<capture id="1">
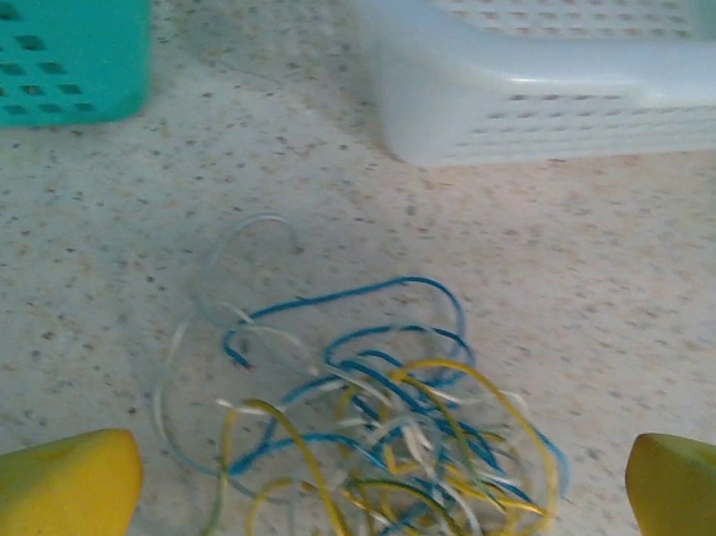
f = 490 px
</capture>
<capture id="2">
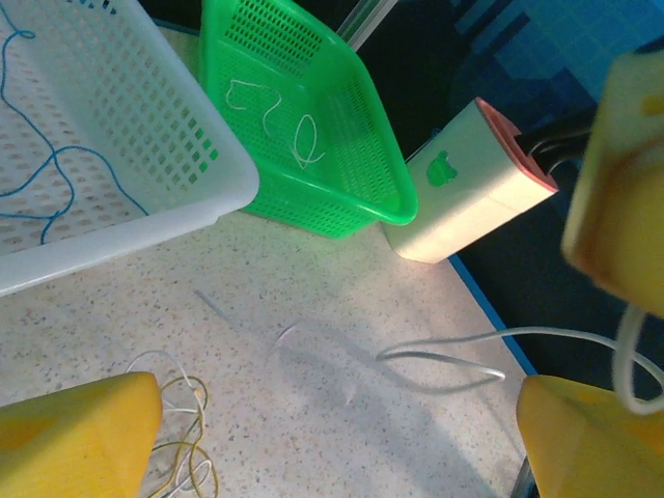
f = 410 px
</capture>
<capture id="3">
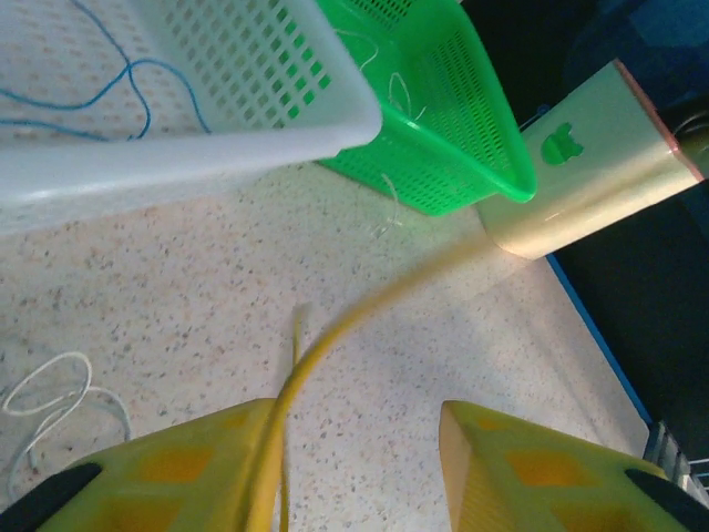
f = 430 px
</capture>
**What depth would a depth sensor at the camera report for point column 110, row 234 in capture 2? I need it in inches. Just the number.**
8.0

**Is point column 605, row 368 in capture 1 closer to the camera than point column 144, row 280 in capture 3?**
yes

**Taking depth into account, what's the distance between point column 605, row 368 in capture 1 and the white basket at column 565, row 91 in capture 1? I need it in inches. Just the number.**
5.1

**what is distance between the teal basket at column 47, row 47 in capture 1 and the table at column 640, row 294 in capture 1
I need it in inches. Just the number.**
9.0

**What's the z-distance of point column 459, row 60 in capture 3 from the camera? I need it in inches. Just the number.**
21.3

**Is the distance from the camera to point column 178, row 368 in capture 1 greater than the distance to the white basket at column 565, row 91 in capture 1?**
yes

